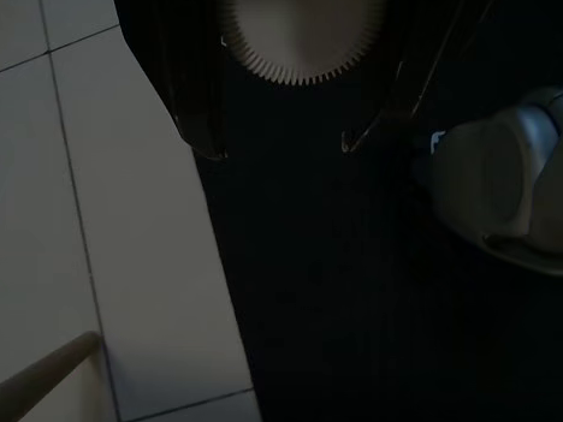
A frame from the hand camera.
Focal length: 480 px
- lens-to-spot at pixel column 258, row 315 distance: 23.9 inches
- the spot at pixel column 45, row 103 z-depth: 28.4 inches
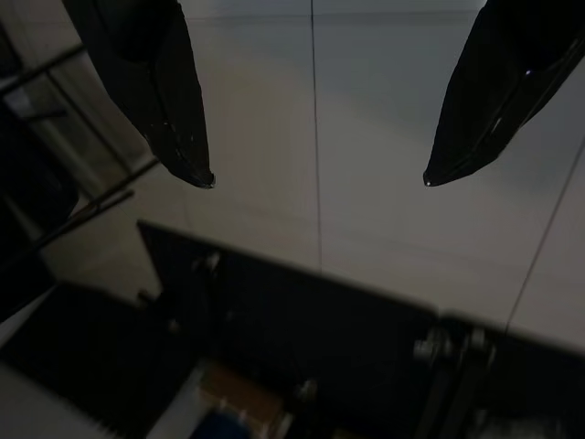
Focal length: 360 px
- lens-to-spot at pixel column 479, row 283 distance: 36.3 inches
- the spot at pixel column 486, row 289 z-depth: 36.3 inches
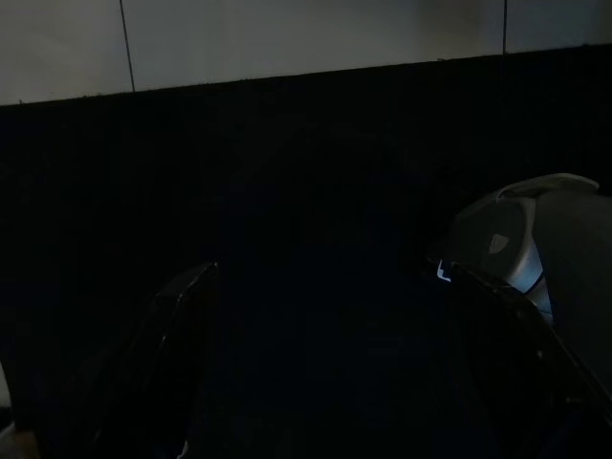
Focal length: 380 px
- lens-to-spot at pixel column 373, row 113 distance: 20.4 inches
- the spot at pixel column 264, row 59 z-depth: 20.0 inches
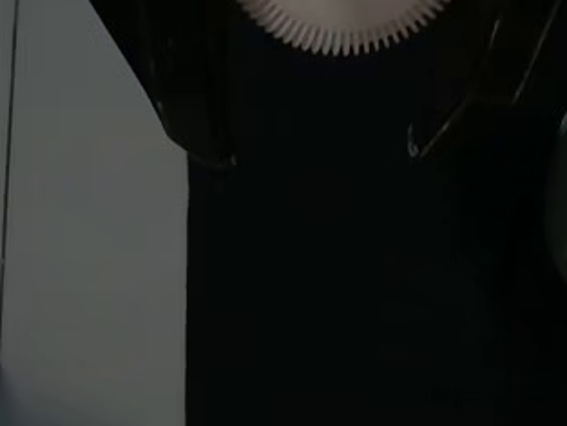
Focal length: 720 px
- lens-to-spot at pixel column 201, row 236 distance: 25.3 inches
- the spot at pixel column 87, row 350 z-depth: 25.2 inches
